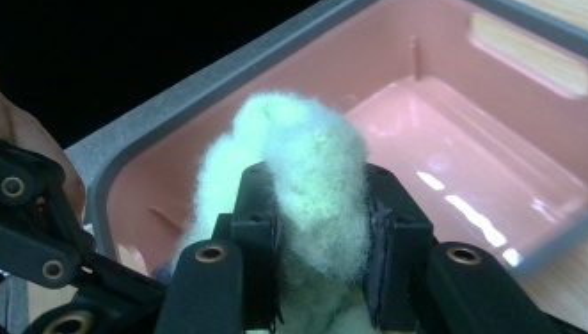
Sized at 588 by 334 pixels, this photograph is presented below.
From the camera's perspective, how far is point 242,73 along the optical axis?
10.11 inches

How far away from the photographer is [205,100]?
256 mm

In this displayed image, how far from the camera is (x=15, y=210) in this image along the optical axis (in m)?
0.086

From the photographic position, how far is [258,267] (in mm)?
75

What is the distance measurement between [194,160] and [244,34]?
89.7 cm

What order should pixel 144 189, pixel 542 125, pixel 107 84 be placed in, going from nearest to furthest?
1. pixel 542 125
2. pixel 144 189
3. pixel 107 84

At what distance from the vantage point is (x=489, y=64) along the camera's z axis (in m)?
0.252

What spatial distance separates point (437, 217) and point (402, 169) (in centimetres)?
4.3

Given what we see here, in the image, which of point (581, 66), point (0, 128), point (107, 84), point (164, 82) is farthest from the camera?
point (164, 82)

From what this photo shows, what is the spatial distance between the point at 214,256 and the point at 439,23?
0.833 ft

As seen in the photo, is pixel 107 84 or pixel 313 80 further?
pixel 107 84

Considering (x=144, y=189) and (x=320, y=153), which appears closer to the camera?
(x=320, y=153)

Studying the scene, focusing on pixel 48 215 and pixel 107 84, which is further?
pixel 107 84

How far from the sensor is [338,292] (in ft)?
0.281

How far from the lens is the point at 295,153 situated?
88 mm

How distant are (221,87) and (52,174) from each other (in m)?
0.173

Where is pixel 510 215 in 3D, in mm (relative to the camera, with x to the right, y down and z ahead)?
(130, 29, 236)

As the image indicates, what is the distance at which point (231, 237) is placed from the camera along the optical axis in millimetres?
75

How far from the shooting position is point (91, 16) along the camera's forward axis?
888mm

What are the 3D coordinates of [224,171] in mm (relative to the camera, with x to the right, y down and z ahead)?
(-18, 1, 97)

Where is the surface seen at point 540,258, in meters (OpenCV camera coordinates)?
(0.089, 0.033, 0.142)

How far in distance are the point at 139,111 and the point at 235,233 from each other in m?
1.153

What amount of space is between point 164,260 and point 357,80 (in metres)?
0.195
